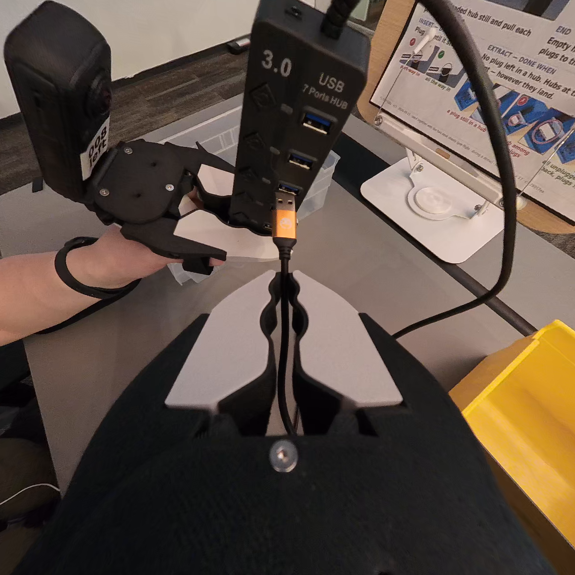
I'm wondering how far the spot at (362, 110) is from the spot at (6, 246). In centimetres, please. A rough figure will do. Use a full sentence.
Measured in 3D, the distance from the spot at (6, 246) to the spot at (362, 110) is 65cm.
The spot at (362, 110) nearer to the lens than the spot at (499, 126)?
No
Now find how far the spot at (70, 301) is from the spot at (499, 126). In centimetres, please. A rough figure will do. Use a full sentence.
From the spot at (499, 126) to the spot at (70, 301) it is 39cm.
